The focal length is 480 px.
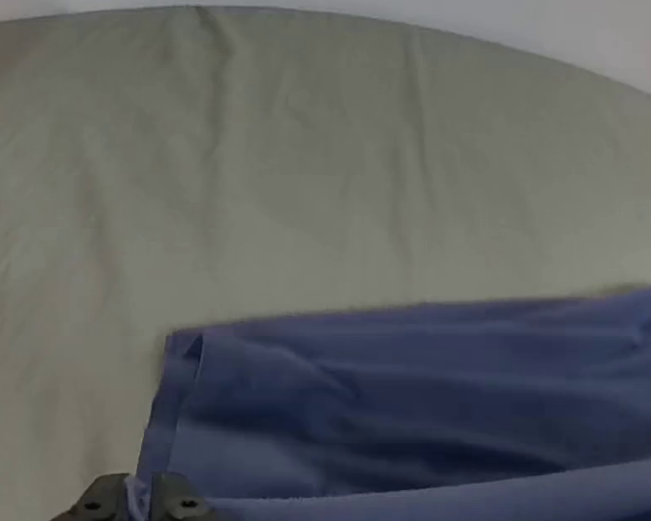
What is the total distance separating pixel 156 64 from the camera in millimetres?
460

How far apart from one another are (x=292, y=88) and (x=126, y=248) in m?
0.258

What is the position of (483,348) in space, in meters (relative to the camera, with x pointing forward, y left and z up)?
(0.279, -0.096, -0.049)

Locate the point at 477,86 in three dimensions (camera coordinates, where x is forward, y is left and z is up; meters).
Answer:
(0.548, -0.193, 0.200)

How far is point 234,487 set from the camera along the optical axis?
0.195 meters

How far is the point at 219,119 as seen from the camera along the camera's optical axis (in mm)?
399

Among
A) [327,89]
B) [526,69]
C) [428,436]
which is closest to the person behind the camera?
[428,436]

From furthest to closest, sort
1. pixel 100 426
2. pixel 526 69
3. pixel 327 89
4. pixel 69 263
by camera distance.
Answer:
pixel 526 69
pixel 327 89
pixel 69 263
pixel 100 426

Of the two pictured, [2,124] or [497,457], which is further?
[2,124]

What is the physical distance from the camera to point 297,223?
12.91 inches

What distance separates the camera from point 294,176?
36.2 centimetres

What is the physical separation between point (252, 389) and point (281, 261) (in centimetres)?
9.7

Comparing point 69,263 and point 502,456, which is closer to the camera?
point 502,456

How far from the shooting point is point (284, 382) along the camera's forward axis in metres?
0.233

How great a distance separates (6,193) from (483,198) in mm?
380

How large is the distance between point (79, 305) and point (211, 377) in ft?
0.307

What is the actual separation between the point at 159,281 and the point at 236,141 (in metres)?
0.157

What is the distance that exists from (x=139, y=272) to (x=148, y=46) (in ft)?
1.138

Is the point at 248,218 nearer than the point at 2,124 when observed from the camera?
Yes

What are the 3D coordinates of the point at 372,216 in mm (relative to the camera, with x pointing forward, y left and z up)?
(348, -35, 31)

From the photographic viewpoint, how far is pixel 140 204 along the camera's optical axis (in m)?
0.311

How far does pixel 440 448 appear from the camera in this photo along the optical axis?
9.21 inches

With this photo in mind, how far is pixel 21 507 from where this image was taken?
167mm
